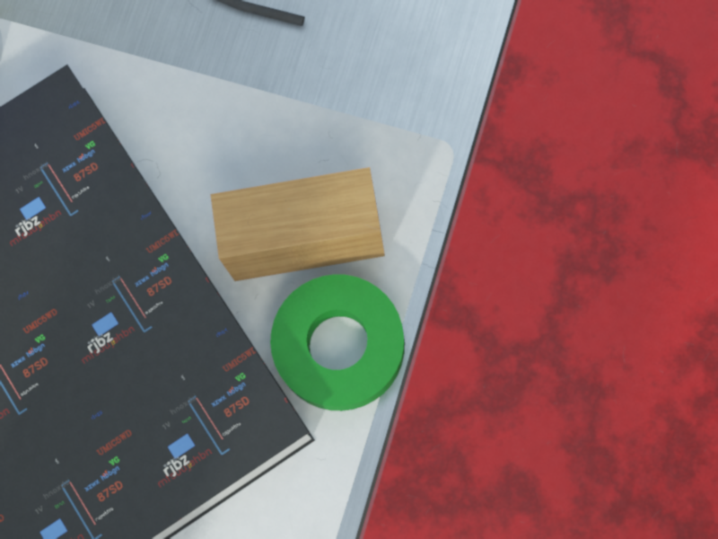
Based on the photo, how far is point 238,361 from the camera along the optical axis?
25.95 inches

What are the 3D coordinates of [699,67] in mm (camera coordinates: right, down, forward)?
(382, -226, 1445)

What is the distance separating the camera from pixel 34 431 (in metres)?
0.66

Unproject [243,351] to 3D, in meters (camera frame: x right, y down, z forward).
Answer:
(-0.059, 0.042, 0.660)

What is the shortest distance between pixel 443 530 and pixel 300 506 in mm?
695

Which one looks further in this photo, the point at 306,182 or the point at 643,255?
the point at 643,255

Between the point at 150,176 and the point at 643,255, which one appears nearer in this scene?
the point at 150,176

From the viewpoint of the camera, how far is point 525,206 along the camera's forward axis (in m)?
1.42

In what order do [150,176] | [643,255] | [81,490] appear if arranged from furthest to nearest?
[643,255] > [150,176] > [81,490]

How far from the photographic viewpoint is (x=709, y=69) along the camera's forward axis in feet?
4.74

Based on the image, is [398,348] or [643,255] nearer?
[398,348]

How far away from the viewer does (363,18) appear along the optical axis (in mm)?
739

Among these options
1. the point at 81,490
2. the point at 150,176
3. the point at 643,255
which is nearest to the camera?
the point at 81,490

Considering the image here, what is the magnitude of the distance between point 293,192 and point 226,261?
50 mm

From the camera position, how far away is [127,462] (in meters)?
0.65

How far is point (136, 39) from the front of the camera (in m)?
0.74

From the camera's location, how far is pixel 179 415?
2.148 feet

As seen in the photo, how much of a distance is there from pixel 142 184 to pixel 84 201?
3.2cm

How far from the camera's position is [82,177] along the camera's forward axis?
2.258 feet

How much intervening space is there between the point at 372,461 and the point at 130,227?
0.581 ft

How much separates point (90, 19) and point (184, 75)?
0.07 meters

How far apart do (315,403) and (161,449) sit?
8.2 centimetres

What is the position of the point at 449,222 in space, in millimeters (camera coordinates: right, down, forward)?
(49, -26, 708)
